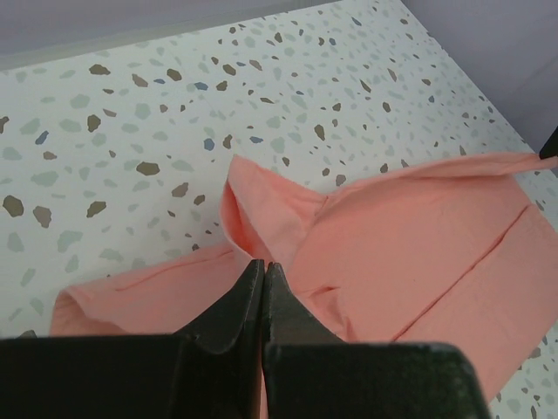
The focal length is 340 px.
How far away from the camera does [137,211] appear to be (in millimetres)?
314

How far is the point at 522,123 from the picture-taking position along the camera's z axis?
0.647 m

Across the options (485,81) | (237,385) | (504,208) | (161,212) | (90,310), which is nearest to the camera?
(237,385)

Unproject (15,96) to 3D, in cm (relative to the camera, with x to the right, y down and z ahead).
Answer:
(-25.3, -10.9, 31.6)

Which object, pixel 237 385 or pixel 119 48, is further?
pixel 119 48

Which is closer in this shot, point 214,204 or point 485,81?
point 214,204

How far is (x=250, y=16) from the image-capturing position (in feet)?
1.590

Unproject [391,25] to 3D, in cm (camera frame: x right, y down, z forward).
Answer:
(19.4, -34.0, 61.4)

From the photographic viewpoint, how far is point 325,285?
353 mm

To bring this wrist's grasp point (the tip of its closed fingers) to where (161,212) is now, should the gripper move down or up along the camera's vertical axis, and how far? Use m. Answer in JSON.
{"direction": "up", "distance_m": 0.024}

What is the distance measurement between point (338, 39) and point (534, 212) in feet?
1.367

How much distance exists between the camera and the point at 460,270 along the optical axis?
43.2cm

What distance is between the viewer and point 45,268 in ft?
0.883

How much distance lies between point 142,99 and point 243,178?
15.8 cm

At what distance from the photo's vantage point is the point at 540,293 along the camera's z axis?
0.466 metres

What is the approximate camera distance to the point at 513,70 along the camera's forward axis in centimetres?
62.0

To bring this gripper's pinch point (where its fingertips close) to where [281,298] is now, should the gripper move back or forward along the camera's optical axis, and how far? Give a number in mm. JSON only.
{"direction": "back", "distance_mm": 50}

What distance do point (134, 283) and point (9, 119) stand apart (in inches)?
7.53

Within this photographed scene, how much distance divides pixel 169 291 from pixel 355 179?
25.7 centimetres

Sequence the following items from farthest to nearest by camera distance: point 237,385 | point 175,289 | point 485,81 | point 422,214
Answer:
point 485,81, point 422,214, point 175,289, point 237,385

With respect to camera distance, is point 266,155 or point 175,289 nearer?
point 175,289

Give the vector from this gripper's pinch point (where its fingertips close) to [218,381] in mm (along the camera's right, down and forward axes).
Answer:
(-1, -1, -101)

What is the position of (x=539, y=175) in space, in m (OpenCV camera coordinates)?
(0.447, -0.064, 0.590)

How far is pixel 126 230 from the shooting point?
304 mm

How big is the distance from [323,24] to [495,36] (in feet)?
1.105

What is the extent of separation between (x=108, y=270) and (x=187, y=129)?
16.7 centimetres

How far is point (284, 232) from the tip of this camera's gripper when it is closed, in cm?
16.4
